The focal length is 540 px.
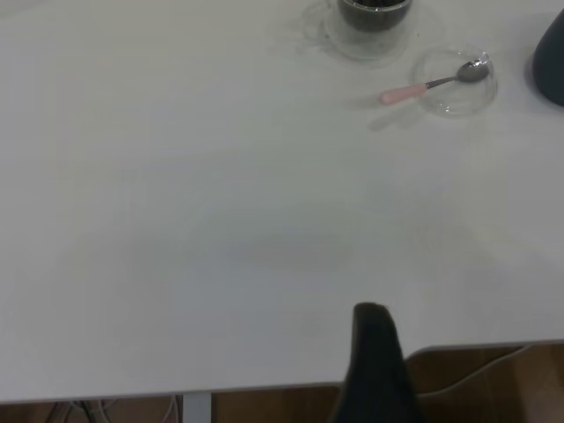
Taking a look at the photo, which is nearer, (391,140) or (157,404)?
(391,140)

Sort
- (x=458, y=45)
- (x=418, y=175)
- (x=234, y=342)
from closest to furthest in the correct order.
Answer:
1. (x=234, y=342)
2. (x=418, y=175)
3. (x=458, y=45)

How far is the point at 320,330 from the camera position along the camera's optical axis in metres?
0.47

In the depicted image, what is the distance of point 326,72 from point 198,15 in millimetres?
167

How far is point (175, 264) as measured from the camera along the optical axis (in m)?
0.50

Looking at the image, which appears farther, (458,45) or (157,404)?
(157,404)

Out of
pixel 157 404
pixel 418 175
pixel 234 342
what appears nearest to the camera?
pixel 234 342

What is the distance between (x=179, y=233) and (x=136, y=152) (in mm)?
104

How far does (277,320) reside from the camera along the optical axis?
0.47 metres

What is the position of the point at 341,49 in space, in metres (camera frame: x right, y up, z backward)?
(0.059, 0.185, -0.596)

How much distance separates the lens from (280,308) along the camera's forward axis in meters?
0.48

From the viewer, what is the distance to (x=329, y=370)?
45.5 cm

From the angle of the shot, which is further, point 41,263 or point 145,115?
point 145,115

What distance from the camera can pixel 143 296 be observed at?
485mm

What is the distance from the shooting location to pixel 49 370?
46.0cm

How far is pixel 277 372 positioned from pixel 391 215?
180mm

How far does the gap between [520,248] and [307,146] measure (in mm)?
223

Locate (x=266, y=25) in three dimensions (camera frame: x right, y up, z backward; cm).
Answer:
(-2.4, 21.8, -61.6)

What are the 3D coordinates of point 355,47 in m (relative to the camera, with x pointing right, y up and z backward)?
(0.073, 0.185, -0.585)

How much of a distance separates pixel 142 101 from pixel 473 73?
1.150ft

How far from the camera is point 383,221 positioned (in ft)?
1.68

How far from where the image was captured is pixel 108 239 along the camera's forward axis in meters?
0.51

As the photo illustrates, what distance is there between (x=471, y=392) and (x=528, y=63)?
3.269ft
